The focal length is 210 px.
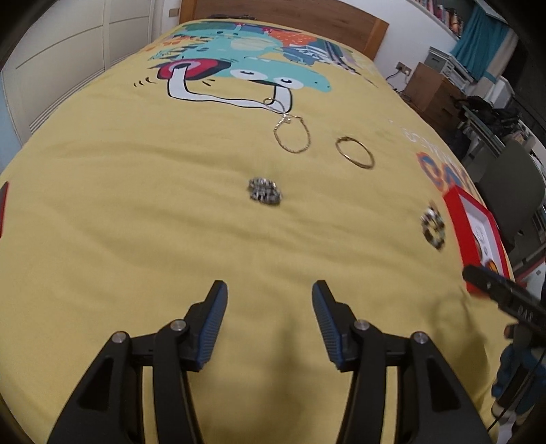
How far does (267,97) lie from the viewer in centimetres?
32.2

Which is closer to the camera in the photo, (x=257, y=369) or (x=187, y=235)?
(x=257, y=369)

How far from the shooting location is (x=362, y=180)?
25.3 cm

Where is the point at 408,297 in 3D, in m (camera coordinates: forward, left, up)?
(0.180, -0.148, -0.072)

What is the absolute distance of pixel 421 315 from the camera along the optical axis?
17.2 centimetres

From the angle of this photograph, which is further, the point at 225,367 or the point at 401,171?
the point at 401,171

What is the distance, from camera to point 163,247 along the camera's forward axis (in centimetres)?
16.2

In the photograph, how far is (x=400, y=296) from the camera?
17.9 cm

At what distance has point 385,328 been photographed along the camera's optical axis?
0.528 ft

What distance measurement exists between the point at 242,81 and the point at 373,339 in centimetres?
45.3

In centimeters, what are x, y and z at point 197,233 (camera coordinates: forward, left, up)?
(17.5, 6.3, -0.2)

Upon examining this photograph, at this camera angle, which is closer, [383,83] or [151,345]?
[151,345]

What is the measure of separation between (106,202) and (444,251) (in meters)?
0.431

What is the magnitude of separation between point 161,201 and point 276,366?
6.95 inches

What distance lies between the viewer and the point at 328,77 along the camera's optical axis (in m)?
0.525

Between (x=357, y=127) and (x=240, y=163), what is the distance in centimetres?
25.2

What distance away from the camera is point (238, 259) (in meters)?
0.172
